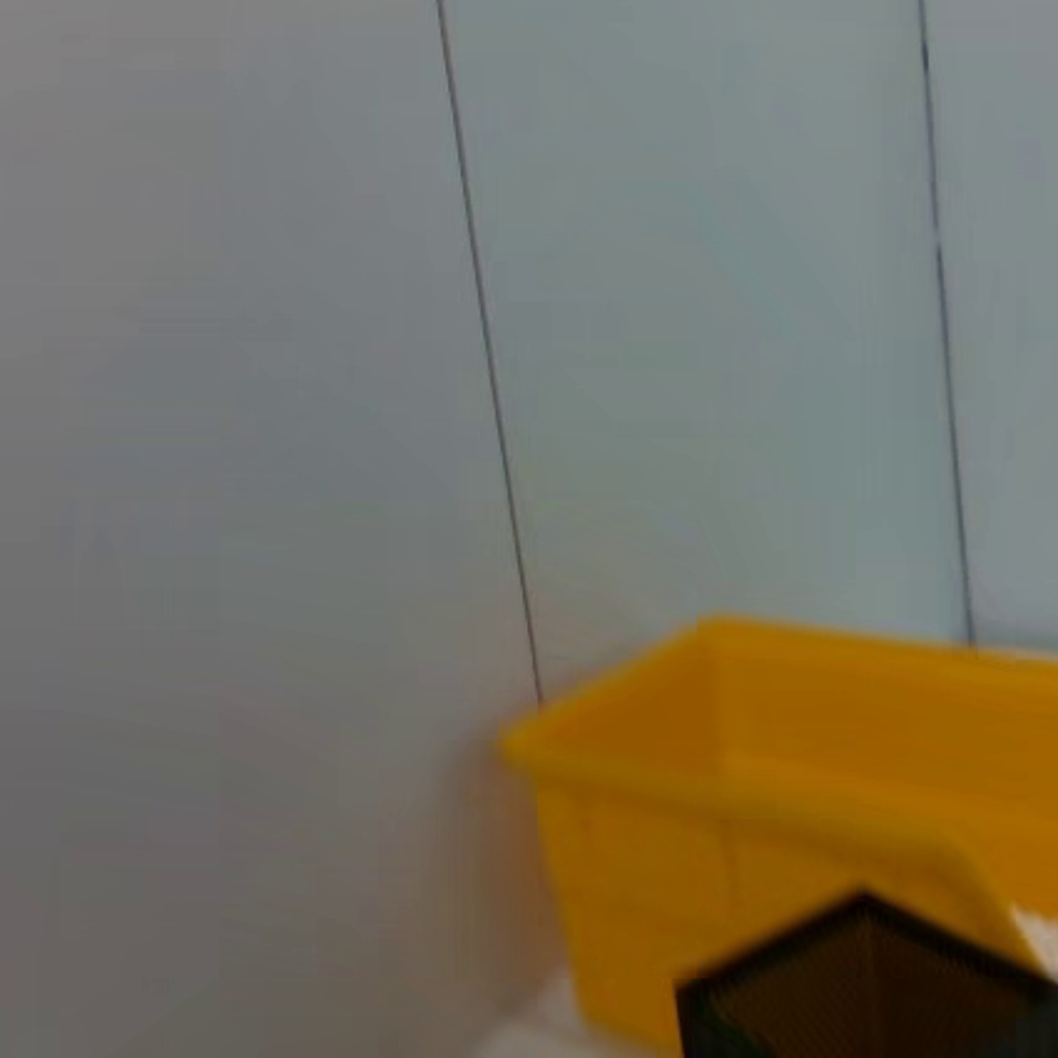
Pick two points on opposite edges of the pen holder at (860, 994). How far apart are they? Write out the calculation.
True span ≈ 8.8 cm
Opposite edges: (698, 974), (1044, 974)
Span in pixels = 1044 − 698 = 346 px
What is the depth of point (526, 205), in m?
0.592
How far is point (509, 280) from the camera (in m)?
0.585
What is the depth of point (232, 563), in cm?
48.6
